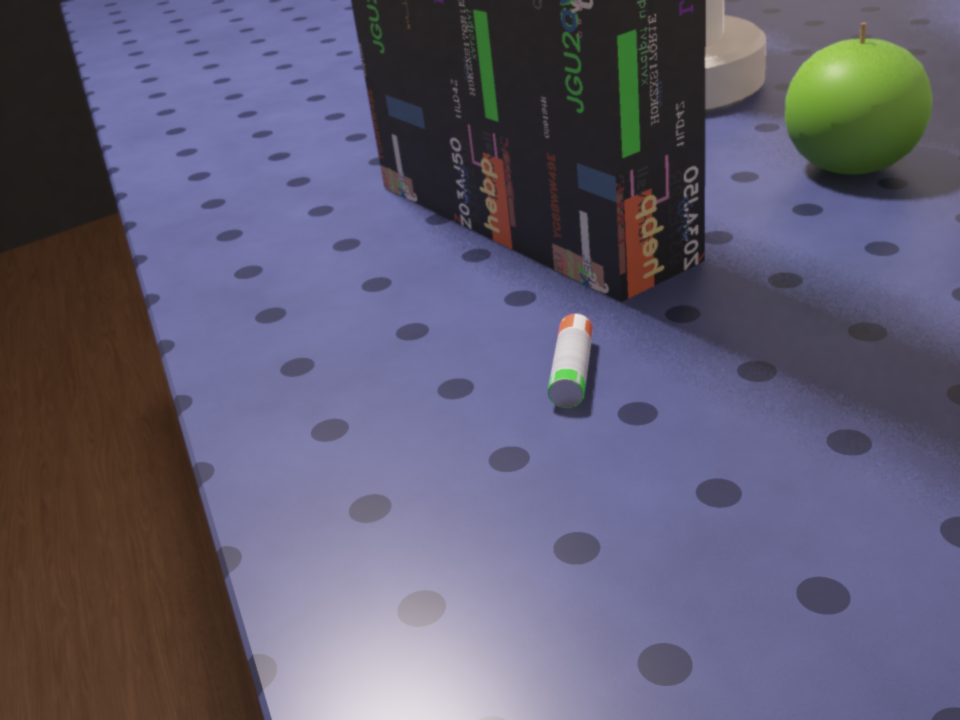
Between point column 370, row 81 and the battery seen at column 570, row 361, the one more in the foreground is the battery seen at column 570, row 361.
The camera's distance to point column 378, row 390 comes out to 42.6 centimetres.
Point column 837, row 123 lies at roughly 51.6 centimetres from the camera.
